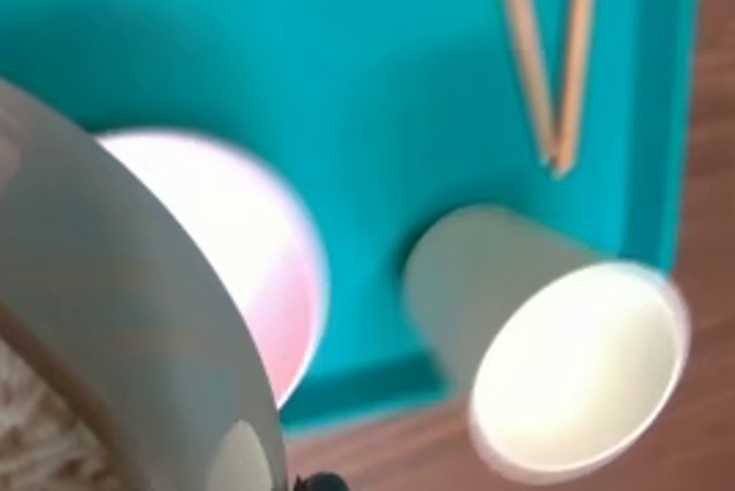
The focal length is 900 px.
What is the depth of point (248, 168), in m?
0.275
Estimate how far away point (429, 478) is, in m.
0.397
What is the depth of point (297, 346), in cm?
29.6
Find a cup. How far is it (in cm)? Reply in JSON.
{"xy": [552, 325], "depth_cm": 27.6}
